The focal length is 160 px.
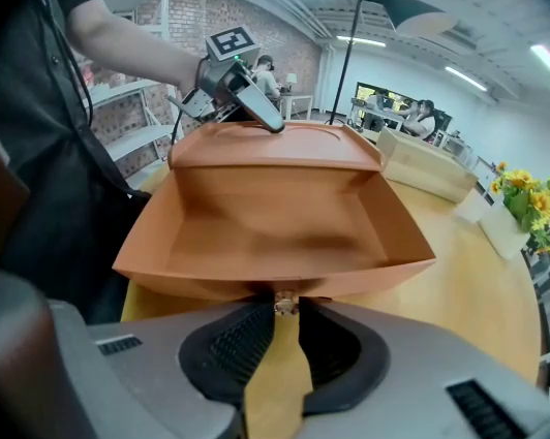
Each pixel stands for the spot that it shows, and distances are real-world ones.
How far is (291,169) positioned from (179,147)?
0.132 metres

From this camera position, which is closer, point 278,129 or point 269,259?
point 269,259

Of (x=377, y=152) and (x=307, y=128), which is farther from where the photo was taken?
(x=307, y=128)

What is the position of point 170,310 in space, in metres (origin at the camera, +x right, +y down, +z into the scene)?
(-0.102, 0.087, 0.123)

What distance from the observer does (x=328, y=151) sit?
16.5 cm

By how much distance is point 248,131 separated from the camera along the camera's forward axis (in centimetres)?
20.9

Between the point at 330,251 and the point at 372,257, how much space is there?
47 millimetres

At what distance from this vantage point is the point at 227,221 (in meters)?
0.175

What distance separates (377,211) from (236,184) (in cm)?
17.7

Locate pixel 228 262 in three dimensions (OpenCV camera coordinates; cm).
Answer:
(-4.4, 4.1, 14.3)

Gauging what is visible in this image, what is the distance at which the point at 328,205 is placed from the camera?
192 mm

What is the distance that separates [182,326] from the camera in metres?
0.059

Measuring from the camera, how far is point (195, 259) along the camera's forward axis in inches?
5.69

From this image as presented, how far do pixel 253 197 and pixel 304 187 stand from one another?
67mm

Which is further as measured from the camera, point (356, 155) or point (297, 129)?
point (297, 129)

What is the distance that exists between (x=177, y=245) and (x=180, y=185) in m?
0.070

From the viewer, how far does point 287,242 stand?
158 millimetres

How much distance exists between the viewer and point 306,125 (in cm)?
23.5

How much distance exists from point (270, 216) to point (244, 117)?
0.193 metres

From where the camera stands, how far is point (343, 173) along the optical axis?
0.575ft

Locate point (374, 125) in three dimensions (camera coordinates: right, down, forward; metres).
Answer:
(1.953, -1.891, 2.451)
